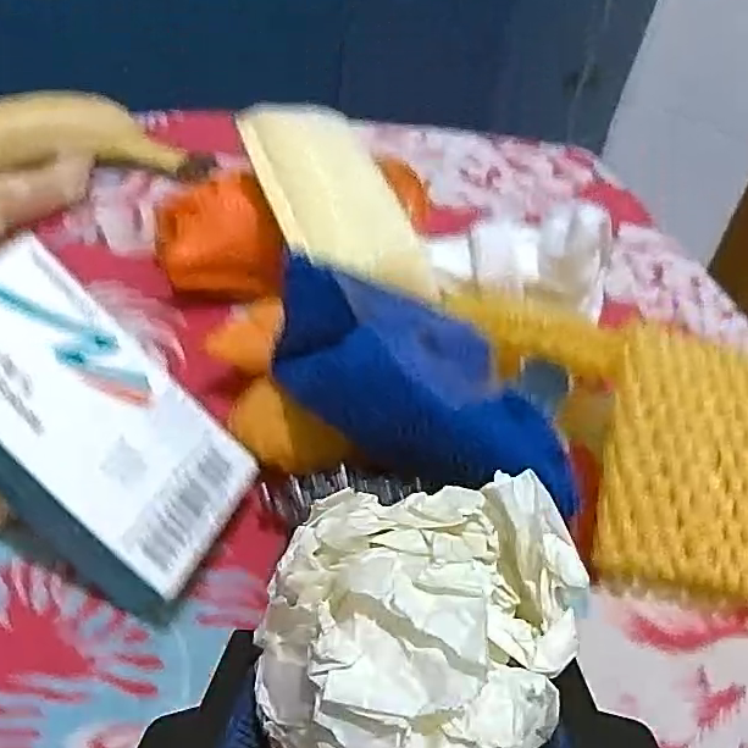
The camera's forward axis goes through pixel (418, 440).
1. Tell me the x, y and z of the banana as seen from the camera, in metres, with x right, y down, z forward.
(-0.181, -0.149, 0.289)
